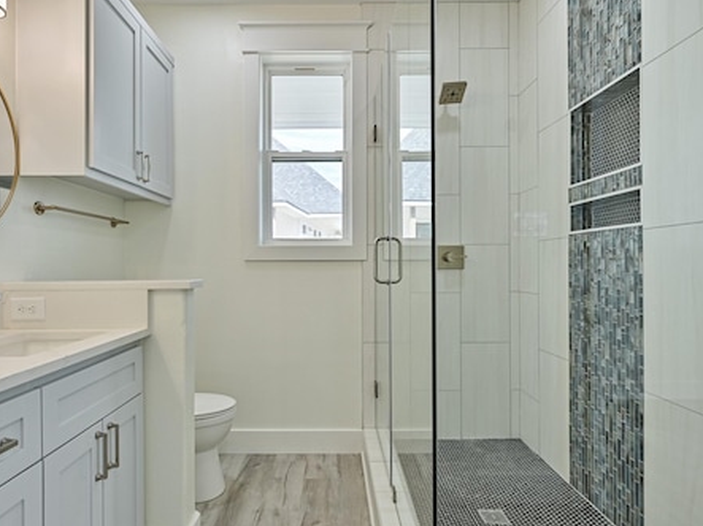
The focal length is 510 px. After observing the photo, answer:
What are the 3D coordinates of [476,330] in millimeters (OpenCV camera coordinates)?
(540, 293, 2228)

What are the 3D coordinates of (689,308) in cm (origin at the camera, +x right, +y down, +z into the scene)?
(96, 13, 150)

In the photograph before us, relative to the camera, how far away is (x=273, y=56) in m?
2.94

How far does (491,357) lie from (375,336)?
31.0 inches

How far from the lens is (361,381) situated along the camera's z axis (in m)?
2.93

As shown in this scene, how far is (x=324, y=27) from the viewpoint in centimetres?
289

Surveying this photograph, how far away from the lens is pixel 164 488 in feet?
5.70

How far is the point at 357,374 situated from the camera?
2933mm

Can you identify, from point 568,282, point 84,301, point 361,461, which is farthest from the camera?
point 361,461

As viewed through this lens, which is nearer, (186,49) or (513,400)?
(513,400)

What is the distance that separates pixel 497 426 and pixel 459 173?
1113mm

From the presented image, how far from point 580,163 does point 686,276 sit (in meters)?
0.71

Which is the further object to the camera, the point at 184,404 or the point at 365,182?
the point at 365,182

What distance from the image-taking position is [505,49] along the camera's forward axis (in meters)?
2.20

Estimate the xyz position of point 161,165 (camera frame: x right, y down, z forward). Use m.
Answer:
(-1.01, -0.52, 2.63)

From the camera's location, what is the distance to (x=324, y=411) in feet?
9.57

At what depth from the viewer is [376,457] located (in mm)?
2472

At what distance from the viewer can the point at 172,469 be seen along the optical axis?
5.71 ft

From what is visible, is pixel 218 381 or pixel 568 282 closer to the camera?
pixel 568 282

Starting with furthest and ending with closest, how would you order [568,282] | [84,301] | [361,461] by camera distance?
1. [361,461]
2. [568,282]
3. [84,301]

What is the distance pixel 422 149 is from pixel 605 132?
83 centimetres

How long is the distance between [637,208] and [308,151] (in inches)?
72.3

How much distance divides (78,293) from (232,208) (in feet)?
4.22
